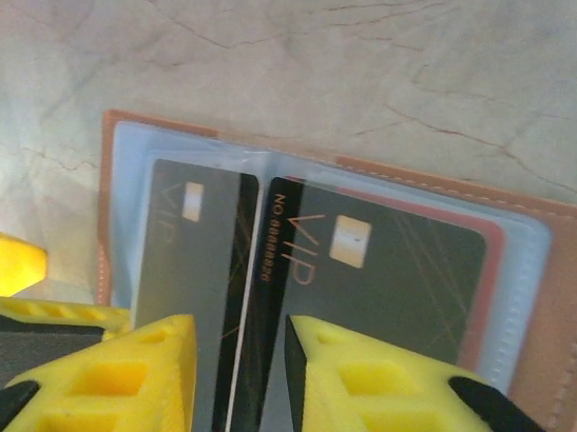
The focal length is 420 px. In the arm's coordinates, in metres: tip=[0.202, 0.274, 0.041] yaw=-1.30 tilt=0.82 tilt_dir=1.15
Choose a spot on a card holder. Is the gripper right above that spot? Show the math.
Card holder: pixel (542, 385)
Spot straight below the gripper: (295, 312)
Gap right in the picture ≈ 0.053 m
Gap up in the picture ≈ -0.006 m
Picture right, in the arm's axes = (cos(yaw), sin(yaw)) = (cos(-1.30), sin(-1.30)) = (0.267, -0.964)
Picture up, in the arm's axes = (-sin(yaw), cos(yaw)) = (0.964, 0.267)
Move = gap right · picture right + gap up · picture up = 0.053 · (0.267, -0.964) + (-0.006) · (0.964, 0.267) = (0.008, -0.053) m
Goal = tip + move = (0.202, 0.274) + (0.008, -0.053) = (0.210, 0.221) m
Length of the move = √(0.008² + (-0.053)²) = 0.054 m
Lined up (within 0.02 m)? 0.054 ≥ 0.02, so no
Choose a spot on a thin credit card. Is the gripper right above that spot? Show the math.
Thin credit card: pixel (381, 271)
Spot straight below the gripper: (295, 312)
Gap right in the picture ≈ 0.023 m
Gap up in the picture ≈ 0.013 m
Picture right, in the arm's axes = (cos(yaw), sin(yaw)) = (cos(-1.30), sin(-1.30)) = (0.267, -0.964)
Picture up, in the arm's axes = (-sin(yaw), cos(yaw)) = (0.964, 0.267)
Move = gap right · picture right + gap up · picture up = 0.023 · (0.267, -0.964) + 0.013 · (0.964, 0.267) = (0.019, -0.019) m
Goal = tip + move = (0.202, 0.274) + (0.019, -0.019) = (0.221, 0.255) m
Length of the move = √(0.019² + (-0.019)²) = 0.027 m
Lined up (within 0.02 m)? 0.027 ≥ 0.02, so no
